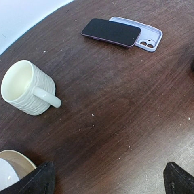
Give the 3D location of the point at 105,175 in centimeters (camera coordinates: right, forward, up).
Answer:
(1.4, 22.3, -14.6)

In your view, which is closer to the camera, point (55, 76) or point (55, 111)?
point (55, 111)

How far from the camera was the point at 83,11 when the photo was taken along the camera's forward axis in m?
0.394

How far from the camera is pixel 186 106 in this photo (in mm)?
233

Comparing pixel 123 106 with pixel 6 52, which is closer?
pixel 123 106

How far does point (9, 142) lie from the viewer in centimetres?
28.8

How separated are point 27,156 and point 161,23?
0.489 meters

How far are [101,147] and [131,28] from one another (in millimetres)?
280

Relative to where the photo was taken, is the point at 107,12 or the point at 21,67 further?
the point at 107,12

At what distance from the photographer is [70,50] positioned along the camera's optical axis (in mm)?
338

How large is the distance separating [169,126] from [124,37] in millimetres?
219

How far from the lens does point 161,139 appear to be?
224 mm

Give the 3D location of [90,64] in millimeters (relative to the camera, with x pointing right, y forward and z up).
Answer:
(-16, 310, 75)

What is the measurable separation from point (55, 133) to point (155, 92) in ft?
0.730

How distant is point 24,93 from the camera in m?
0.220

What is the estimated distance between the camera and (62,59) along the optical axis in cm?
33.4

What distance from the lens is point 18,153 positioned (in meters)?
0.243

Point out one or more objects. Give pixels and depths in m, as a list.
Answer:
- bench [108, 121]: 0.257 m
- lilac case [150, 37]: 0.300 m
